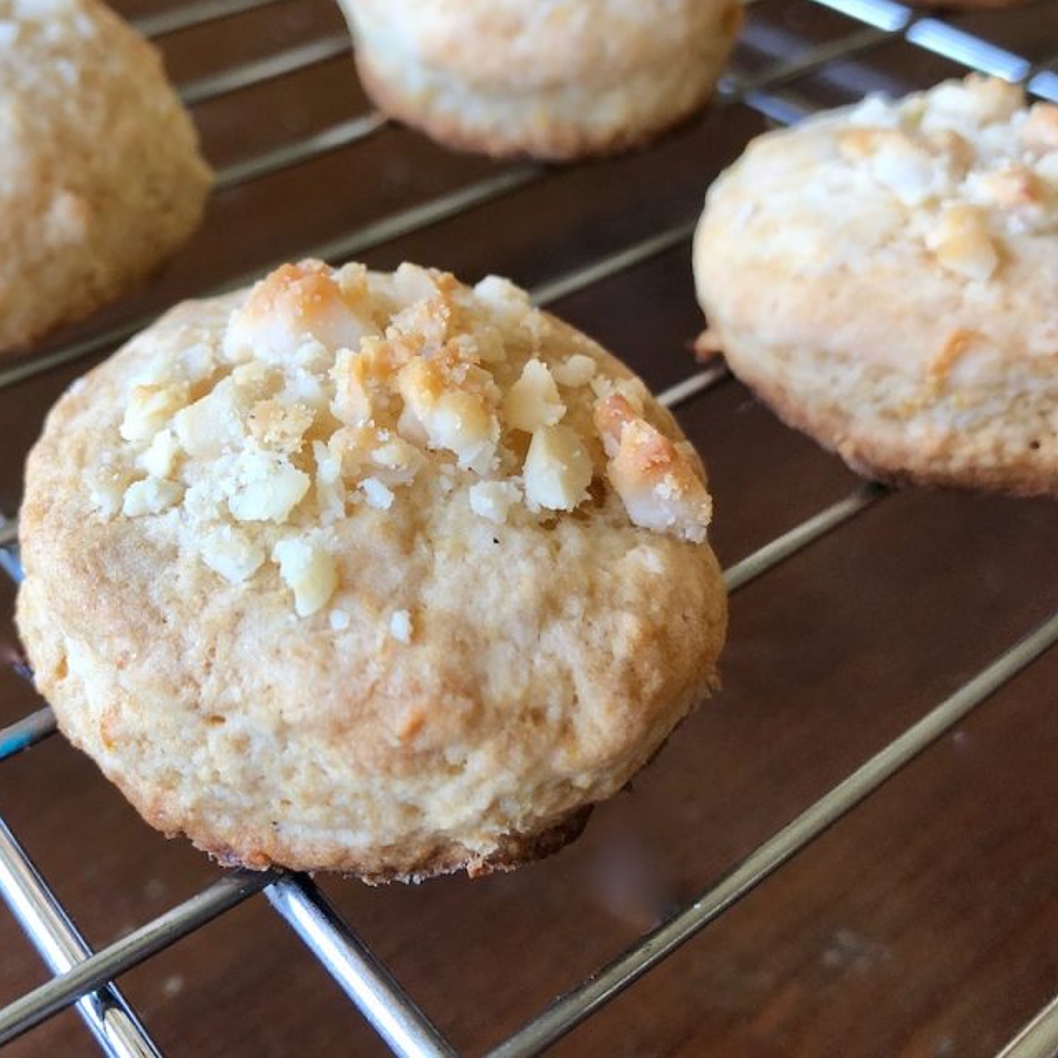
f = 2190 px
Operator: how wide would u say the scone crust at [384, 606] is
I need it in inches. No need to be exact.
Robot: 2
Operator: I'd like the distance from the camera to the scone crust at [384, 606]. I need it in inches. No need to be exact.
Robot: 6
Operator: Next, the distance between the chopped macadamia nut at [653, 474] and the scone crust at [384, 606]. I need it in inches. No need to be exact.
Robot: 1
